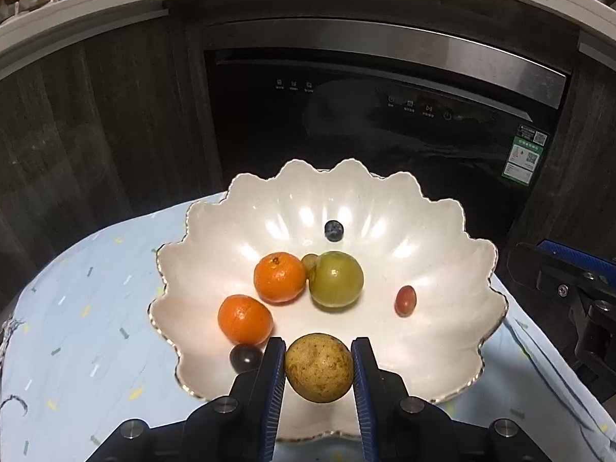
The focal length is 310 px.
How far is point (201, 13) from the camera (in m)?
0.39
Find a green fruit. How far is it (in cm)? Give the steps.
Pixel: (337, 277)
Opposite edges: (335, 250), (335, 308)
Size in pixels = 308 - 250 = 58 px
Actual size ≈ 4.7 cm
Distance from the camera = focal length · actual size / size in pixels = 310 · 4.7 / 58 = 25.1 cm
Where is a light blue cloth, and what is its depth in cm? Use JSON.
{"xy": [84, 362], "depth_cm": 23.3}
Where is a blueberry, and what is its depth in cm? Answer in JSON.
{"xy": [334, 231], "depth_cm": 32.5}
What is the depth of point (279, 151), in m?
0.55
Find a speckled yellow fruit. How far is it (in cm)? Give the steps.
Pixel: (317, 360)
Opposite edges: (319, 333), (319, 403)
Size in pixels = 403 - 333 = 70 px
Actual size ≈ 2.6 cm
Distance from the camera = focal length · actual size / size in pixels = 310 · 2.6 / 70 = 11.5 cm
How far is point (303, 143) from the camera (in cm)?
51.3
